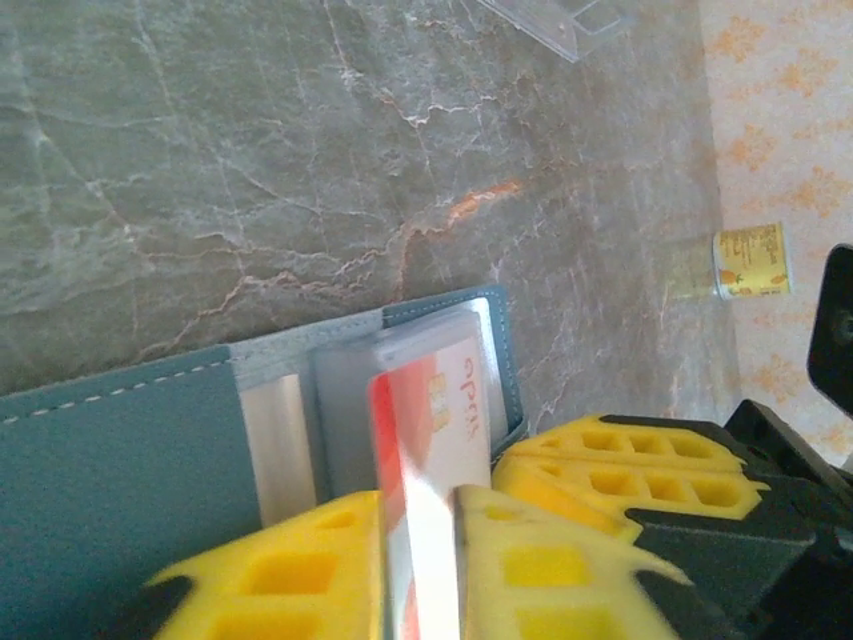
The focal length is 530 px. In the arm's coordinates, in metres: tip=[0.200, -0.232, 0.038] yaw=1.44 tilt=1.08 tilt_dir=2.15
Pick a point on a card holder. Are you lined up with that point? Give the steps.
Card holder: pixel (119, 440)
Going straight down, the gripper lands at: (335, 503)
Error right in the picture ≈ -0.043 m
Error up in the picture ≈ 0.014 m
Picture right, in the arm's axes = (cos(yaw), sin(yaw)) = (cos(1.44), sin(1.44)) = (0.130, 0.991)
Picture up, in the arm's axes = (-sin(yaw), cos(yaw)) = (-0.991, 0.130)
Move = error right × picture right + error up × picture up = -0.043 × (0.130, 0.991) + 0.014 × (-0.991, 0.130) = (-0.019, -0.041) m
Goal = tip + move = (0.200, -0.232) + (-0.019, -0.041) = (0.181, -0.273) m
Distance to move = √((-0.019)² + (-0.041)²) = 0.045 m
Lined up (within 0.02 m)? 0.045 ≥ 0.02, so no
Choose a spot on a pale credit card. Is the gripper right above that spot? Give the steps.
Pale credit card: pixel (440, 400)
Going straight down, the gripper lands at: (335, 503)
Error right in the picture ≈ 0.017 m
Error up in the picture ≈ 0.020 m
Picture right, in the arm's axes = (cos(yaw), sin(yaw)) = (cos(1.44), sin(1.44)) = (0.130, 0.991)
Picture up, in the arm's axes = (-sin(yaw), cos(yaw)) = (-0.991, 0.130)
Move = error right × picture right + error up × picture up = 0.017 × (0.130, 0.991) + 0.020 × (-0.991, 0.130) = (-0.018, 0.019) m
Goal = tip + move = (0.200, -0.232) + (-0.018, 0.019) = (0.182, -0.213) m
Distance to move = √((-0.018)² + 0.019²) = 0.026 m
Lined up (within 0.02 m)? 0.026 ≥ 0.02, so no
